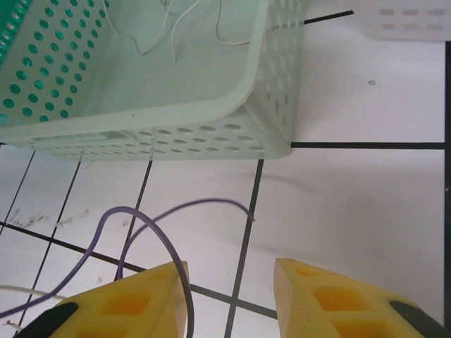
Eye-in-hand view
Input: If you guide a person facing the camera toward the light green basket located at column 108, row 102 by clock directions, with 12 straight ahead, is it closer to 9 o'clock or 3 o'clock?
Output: 3 o'clock
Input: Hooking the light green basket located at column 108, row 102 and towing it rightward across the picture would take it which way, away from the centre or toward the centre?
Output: toward the centre
